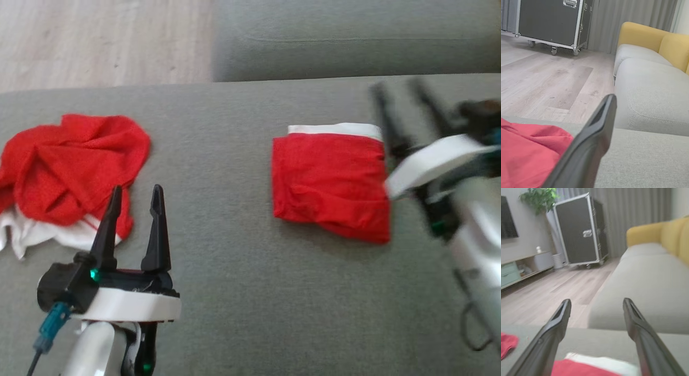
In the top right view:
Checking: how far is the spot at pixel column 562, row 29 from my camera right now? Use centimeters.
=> ~248.7 centimeters
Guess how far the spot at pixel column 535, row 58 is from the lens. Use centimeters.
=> ~231.1 centimeters
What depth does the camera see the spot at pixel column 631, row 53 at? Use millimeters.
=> ~1852 millimeters
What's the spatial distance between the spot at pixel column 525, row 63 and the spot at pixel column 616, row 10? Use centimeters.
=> ~199.7 centimeters
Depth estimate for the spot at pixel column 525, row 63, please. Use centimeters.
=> ~208.7 centimeters
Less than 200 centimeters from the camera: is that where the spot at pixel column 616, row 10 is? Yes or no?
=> No
